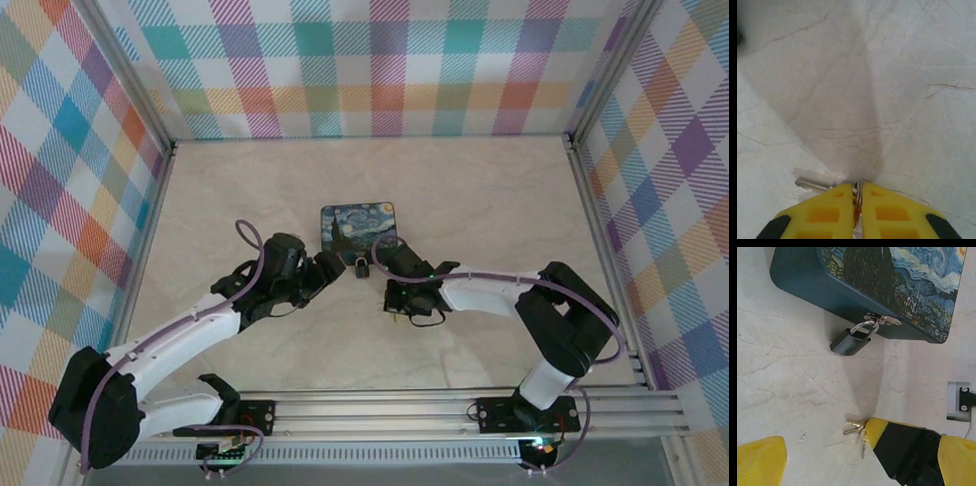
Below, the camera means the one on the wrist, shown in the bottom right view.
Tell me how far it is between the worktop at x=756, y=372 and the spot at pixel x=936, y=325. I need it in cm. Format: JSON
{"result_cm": 17.0}
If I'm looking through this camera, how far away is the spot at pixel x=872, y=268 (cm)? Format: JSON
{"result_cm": 14.2}
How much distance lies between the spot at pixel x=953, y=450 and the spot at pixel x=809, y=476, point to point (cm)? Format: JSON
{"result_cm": 18.3}
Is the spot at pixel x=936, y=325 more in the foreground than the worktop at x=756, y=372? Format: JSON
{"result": false}
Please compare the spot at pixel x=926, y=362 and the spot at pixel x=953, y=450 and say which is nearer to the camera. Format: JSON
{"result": "spot at pixel x=953, y=450"}
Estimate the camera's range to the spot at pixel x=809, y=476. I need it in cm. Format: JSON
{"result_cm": 21.8}
